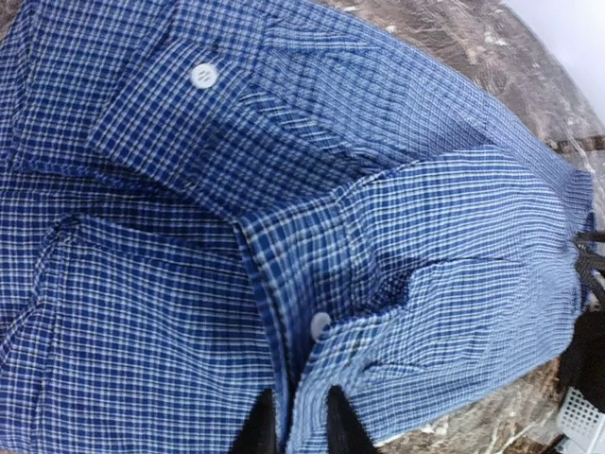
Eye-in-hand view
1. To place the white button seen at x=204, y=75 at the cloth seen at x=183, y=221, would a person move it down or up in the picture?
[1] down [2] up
[1]
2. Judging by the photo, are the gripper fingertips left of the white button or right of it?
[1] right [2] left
[1]
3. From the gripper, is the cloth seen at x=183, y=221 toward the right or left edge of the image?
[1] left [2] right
[1]
